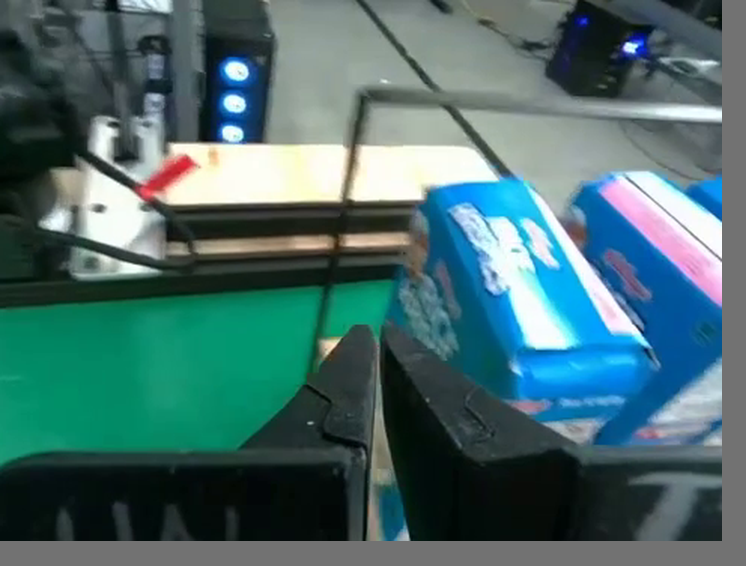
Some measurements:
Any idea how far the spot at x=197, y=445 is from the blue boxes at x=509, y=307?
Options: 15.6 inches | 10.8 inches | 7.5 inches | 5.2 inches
7.5 inches
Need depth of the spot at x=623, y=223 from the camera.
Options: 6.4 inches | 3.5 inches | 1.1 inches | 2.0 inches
6.4 inches
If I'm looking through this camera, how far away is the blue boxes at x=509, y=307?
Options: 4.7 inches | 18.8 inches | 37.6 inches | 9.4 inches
4.7 inches
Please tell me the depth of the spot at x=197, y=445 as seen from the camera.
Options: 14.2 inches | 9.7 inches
9.7 inches
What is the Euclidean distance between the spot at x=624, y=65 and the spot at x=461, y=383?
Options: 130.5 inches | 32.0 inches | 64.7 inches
130.5 inches
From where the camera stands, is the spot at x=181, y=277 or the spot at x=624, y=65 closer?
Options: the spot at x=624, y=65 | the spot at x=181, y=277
the spot at x=181, y=277
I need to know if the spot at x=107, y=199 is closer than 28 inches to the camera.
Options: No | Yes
Yes
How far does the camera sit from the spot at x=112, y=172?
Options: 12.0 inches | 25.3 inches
12.0 inches
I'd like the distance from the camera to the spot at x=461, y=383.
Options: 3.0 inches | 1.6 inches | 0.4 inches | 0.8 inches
3.0 inches
